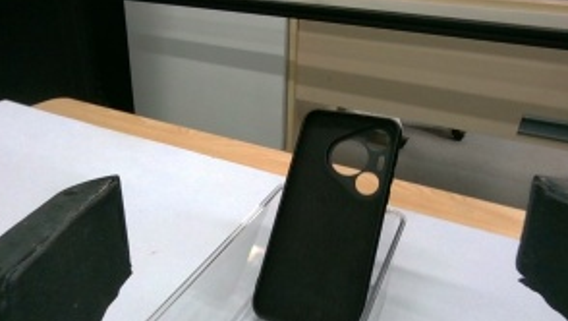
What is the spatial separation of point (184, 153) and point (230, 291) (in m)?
0.28

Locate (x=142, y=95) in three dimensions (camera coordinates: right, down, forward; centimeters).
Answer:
(-66.0, -30.1, 195.2)

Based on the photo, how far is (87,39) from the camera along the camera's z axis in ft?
5.08

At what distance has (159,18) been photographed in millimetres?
1743

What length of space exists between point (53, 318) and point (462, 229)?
1.324 ft

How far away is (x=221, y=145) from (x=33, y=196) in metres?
0.25

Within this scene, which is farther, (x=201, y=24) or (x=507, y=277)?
(x=201, y=24)

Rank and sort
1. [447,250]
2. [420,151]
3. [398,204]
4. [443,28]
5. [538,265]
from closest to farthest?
[538,265]
[447,250]
[398,204]
[443,28]
[420,151]

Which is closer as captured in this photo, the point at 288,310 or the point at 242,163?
the point at 288,310

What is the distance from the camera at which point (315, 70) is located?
156.2cm

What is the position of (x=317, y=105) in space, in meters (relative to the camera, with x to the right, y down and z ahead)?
(0.134, -0.218, 1.665)

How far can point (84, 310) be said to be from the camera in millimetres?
76

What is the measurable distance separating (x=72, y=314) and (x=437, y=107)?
146.6cm

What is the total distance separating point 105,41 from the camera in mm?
1555

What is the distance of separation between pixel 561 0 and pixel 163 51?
1446 millimetres

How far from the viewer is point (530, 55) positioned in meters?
1.22

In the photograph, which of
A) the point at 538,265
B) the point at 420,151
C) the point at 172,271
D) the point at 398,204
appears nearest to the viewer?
the point at 538,265

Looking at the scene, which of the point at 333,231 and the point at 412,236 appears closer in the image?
the point at 333,231

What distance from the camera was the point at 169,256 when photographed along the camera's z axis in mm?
362

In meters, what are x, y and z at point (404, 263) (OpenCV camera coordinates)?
(0.105, 0.090, 0.362)

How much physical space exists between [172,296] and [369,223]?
0.15 meters

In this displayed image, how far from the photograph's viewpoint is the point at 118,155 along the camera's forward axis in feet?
1.72

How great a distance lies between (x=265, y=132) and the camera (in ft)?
5.70
